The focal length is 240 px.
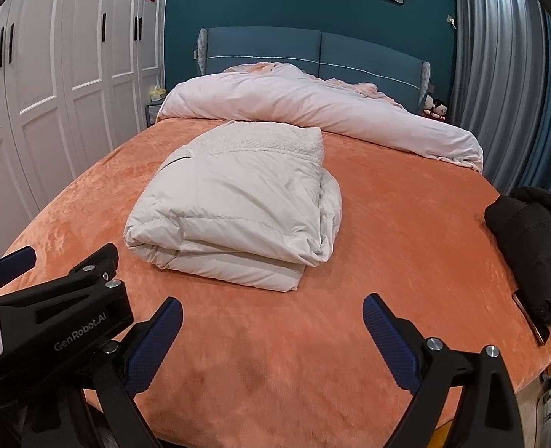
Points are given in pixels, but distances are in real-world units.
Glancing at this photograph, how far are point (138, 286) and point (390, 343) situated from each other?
31.4 cm

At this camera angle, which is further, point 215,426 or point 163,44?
point 163,44

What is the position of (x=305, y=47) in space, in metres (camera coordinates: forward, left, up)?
(1.444, -0.235, 1.374)

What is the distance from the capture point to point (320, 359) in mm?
234

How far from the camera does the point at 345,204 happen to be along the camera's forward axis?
1.634 ft

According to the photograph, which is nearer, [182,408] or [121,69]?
[182,408]

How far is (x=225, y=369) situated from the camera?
21.7cm

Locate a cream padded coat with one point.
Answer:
[237, 203]

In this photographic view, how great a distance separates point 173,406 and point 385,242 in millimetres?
421

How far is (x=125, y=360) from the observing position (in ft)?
0.203

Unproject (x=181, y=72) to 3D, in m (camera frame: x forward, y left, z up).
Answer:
(1.706, 0.849, 1.398)

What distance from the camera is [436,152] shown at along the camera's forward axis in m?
0.902

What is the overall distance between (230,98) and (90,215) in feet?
2.578

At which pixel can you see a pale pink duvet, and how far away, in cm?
(317, 104), 89.2 cm

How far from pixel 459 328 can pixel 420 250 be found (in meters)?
0.178

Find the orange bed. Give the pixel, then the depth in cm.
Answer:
(404,226), 45.6 cm

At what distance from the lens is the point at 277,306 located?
0.286 m

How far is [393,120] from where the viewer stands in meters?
0.861

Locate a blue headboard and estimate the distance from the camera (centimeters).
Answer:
[309,54], 147.0 centimeters

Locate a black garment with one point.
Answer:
(534,241)

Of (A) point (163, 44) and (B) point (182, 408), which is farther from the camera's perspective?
(A) point (163, 44)

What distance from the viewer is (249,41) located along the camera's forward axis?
141.1 centimetres
